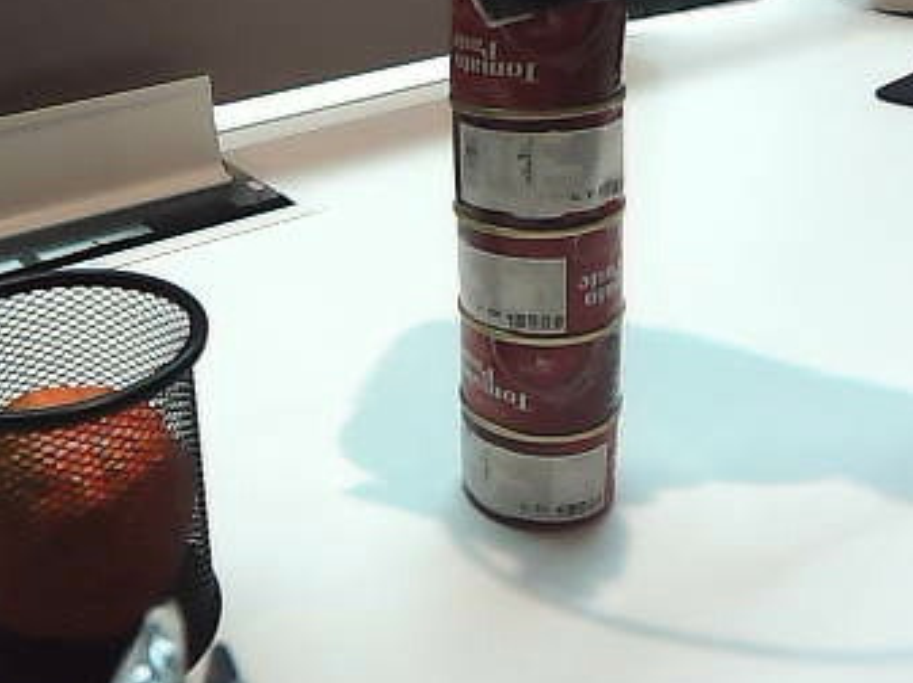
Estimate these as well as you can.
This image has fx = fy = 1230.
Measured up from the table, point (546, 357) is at 6 cm.
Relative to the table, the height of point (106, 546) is 5 cm.
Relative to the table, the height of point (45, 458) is 8 cm.
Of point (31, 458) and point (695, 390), point (695, 390) is lower.
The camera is 26 cm above the table.
